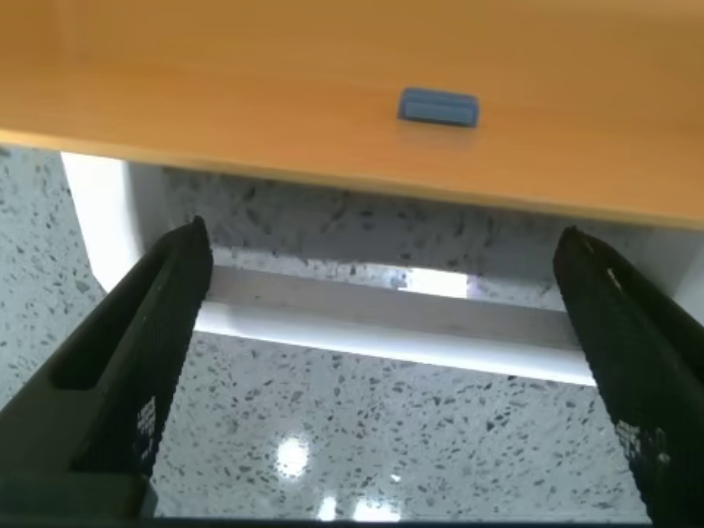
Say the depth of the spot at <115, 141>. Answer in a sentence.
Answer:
The distance from the camera to the spot at <115, 141> comes out to 6.6 cm.
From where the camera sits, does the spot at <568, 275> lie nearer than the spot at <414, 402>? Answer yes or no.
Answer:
Yes.
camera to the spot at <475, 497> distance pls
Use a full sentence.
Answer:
The spot at <475, 497> has a depth from the camera of 18.7 cm.
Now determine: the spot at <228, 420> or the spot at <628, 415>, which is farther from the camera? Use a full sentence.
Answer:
Seen from the camera, of the spot at <228, 420> and the spot at <628, 415> the further one is the spot at <228, 420>.
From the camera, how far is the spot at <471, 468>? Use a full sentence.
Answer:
The spot at <471, 468> lies at roughly 18.0 cm from the camera.
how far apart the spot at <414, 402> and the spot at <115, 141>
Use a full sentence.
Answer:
The spot at <414, 402> and the spot at <115, 141> sit about 13.3 cm from each other.
